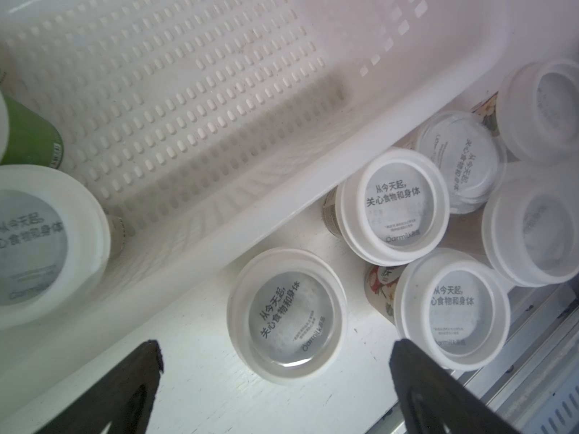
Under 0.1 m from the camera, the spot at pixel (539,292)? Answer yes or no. No.
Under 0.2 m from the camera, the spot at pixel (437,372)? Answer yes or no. Yes.
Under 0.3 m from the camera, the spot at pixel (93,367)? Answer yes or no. Yes.
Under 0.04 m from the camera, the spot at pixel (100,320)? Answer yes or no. No.
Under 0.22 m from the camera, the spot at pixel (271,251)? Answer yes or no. Yes.
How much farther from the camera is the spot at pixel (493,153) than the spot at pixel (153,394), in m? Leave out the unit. 0.095
